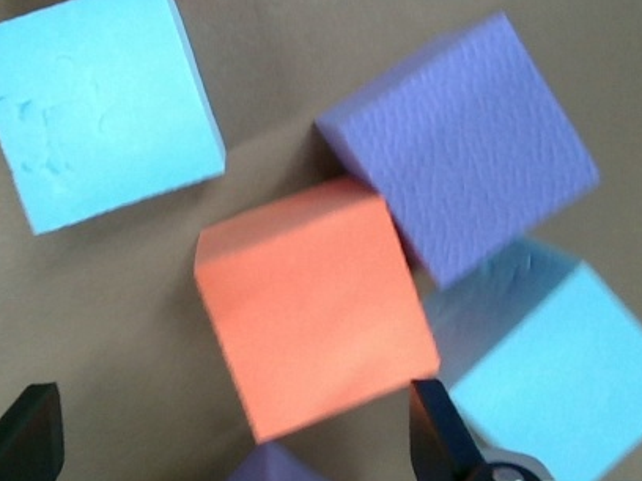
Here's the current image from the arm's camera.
**Seen from the reverse side of a transparent slide of this photo, which side of the orange block near x=312, y=307 is the purple block near x=458, y=145 on: left or right? Return JSON.**
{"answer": "left"}

**Quick one, camera's view: which side of the blue block near x=564, y=365 is closer to the gripper, right or left? Return JSON.**
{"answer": "left"}

**Should I advise someone starting from the blue block near x=564, y=365 to search to the right in the image for the orange block near x=312, y=307? Return JSON.**
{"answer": "no"}

**Would the test x > width / 2 evaluate to true for the purple block near x=458, y=145? Return JSON.**
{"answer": "yes"}

